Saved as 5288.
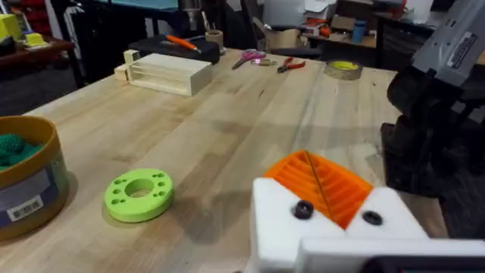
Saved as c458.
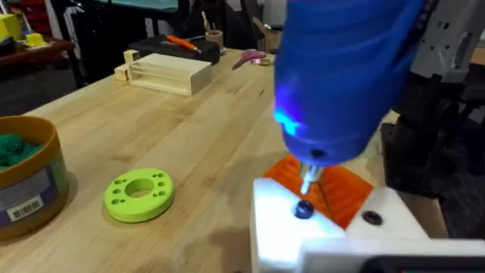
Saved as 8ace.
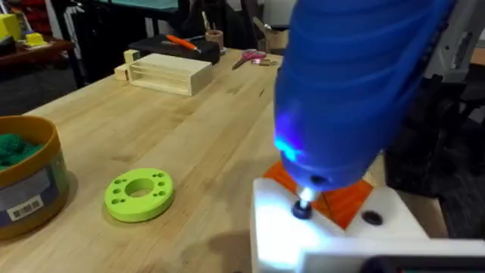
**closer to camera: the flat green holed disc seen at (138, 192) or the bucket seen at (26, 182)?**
the bucket

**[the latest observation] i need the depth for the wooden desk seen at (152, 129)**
53.4 centimetres

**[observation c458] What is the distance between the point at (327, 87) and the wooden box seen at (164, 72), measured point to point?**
65.8 centimetres

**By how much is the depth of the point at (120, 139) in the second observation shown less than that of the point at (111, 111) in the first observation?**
8.8 centimetres

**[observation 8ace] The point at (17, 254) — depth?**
30.6 centimetres

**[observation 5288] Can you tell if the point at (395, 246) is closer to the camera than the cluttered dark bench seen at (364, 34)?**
yes

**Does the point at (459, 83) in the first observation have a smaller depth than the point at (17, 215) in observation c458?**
no

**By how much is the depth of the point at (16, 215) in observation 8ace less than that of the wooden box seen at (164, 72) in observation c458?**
38.4 centimetres

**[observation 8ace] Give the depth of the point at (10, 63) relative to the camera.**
117.8 centimetres

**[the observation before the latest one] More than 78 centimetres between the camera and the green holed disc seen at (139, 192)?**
no

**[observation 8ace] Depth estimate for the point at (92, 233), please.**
33.2 centimetres

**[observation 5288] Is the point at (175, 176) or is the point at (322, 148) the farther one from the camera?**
the point at (322, 148)

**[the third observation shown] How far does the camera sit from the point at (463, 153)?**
176.3 centimetres

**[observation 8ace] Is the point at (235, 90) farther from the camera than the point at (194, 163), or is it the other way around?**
the point at (235, 90)

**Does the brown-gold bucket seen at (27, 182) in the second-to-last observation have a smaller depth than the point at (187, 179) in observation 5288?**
yes

